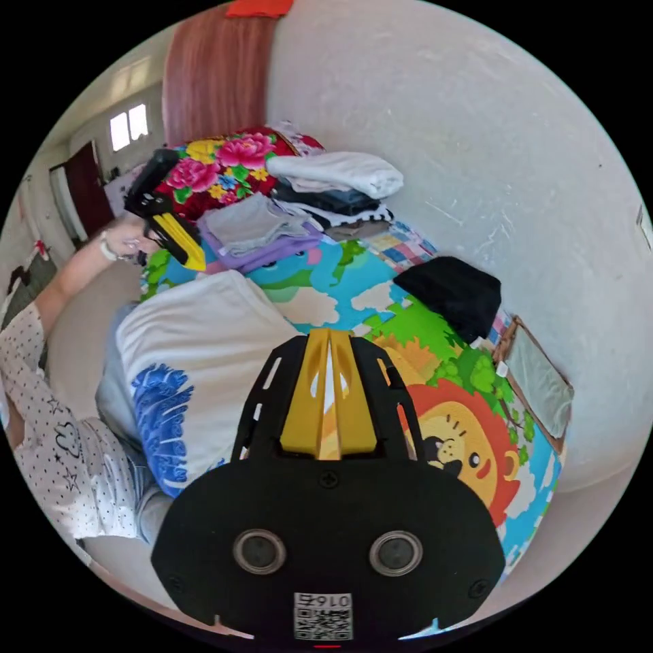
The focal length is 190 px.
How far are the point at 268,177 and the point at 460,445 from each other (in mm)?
1096

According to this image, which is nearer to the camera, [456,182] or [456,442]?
[456,442]

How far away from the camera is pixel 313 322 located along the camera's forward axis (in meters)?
0.42

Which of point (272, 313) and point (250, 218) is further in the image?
point (250, 218)

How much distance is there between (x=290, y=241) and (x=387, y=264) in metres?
0.31

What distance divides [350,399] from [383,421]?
0.63 inches

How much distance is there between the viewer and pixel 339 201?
1.635 feet

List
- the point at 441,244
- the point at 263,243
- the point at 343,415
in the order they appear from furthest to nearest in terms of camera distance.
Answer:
the point at 441,244
the point at 263,243
the point at 343,415

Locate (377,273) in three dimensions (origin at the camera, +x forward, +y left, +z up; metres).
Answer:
(0.533, -0.145, 0.171)

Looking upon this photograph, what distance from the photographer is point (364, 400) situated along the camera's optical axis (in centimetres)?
7.4

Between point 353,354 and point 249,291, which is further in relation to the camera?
point 249,291

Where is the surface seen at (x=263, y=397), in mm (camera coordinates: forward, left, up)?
(73, 26, -27)

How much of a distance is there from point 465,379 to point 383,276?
353mm

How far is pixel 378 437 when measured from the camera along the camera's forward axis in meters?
0.06

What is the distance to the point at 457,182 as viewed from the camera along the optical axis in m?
0.46

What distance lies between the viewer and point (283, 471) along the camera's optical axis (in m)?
0.05

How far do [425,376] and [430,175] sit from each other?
726 mm

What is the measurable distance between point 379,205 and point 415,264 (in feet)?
0.86

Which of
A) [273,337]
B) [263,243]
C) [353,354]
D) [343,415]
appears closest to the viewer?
[343,415]

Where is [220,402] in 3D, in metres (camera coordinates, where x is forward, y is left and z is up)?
(0.260, 0.168, -0.110)

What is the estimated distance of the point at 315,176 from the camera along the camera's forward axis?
46.9cm

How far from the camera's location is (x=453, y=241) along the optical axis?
60.6 cm

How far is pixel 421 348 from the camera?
0.41 m
